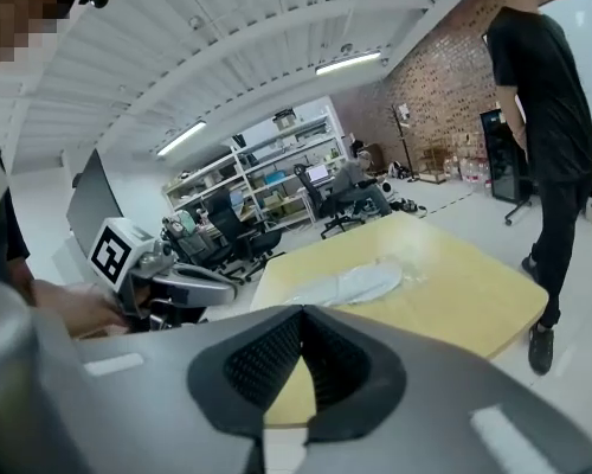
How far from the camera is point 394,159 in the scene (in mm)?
4356

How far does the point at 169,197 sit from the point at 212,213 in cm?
267.1

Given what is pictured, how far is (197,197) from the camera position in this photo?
11.706 feet

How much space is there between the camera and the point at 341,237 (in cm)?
70.5

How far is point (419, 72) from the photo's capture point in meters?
1.95

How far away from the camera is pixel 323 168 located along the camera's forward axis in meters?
2.99

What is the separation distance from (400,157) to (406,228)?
4.68 metres

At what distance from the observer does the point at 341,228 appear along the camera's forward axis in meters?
2.55

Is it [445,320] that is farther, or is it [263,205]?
[263,205]

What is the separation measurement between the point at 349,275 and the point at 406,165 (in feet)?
15.65

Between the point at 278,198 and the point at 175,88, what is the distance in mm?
2449

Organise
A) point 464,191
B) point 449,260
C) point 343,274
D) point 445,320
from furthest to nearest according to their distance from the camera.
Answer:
point 464,191 → point 343,274 → point 449,260 → point 445,320

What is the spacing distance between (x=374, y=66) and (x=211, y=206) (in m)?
4.44

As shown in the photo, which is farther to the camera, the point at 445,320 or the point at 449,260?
the point at 449,260

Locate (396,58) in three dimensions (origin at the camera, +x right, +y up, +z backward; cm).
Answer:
(197.8, 348.7, -220.6)

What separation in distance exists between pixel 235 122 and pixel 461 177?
15.047 ft

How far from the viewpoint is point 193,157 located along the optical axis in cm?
396.4

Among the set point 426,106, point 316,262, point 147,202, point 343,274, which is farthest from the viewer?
point 147,202

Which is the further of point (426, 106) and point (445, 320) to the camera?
point (426, 106)

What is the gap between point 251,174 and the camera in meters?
3.65

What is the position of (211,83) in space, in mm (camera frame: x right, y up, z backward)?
(-1420, 2436, -2135)

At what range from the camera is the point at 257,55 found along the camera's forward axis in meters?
1.86

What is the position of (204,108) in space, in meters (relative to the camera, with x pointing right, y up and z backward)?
(-1.854, 2.475, -2.782)
